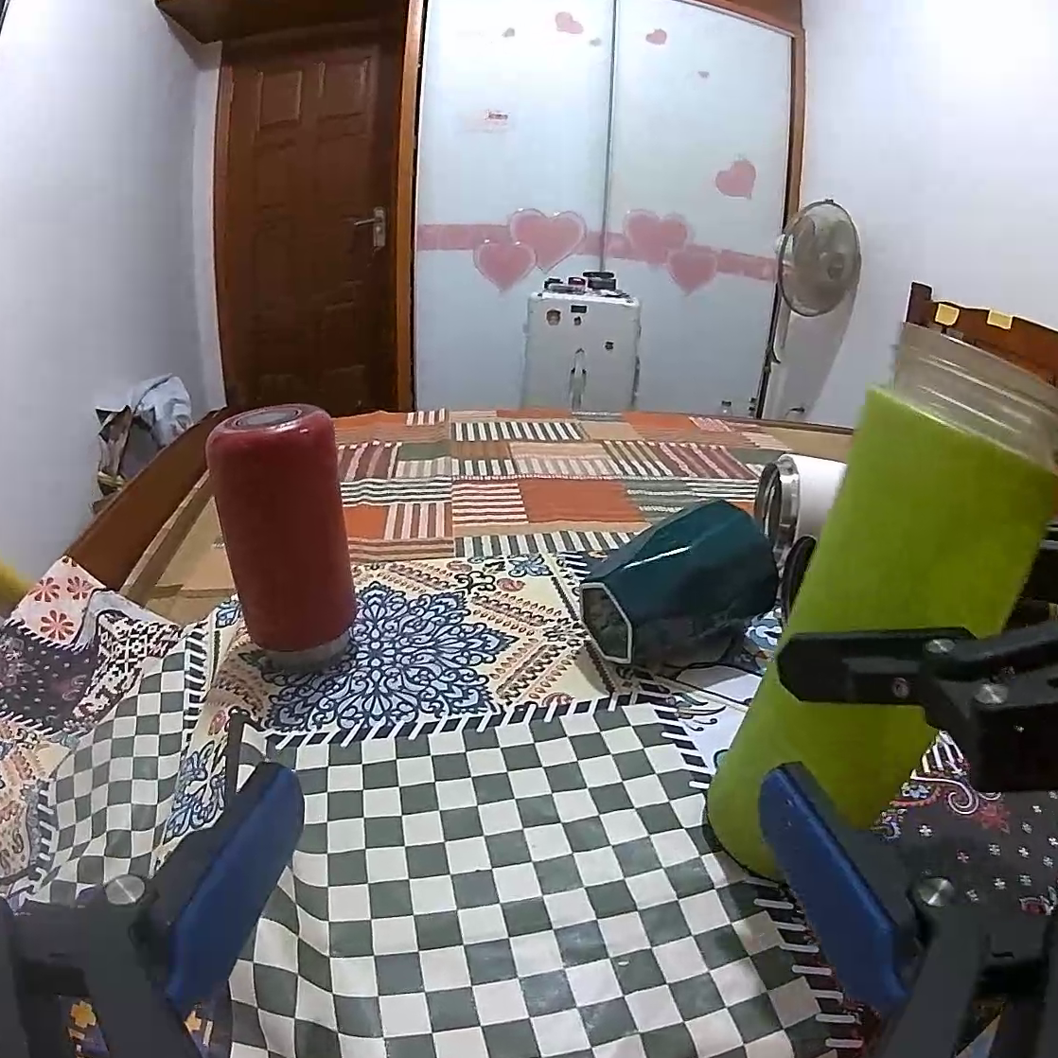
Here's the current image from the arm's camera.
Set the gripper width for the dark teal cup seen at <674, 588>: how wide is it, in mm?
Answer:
101
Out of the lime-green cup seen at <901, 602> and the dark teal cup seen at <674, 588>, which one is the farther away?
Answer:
dark teal cup
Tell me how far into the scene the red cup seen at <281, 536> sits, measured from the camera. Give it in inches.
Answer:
9.1
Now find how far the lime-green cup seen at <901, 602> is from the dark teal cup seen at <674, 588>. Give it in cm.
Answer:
14.5
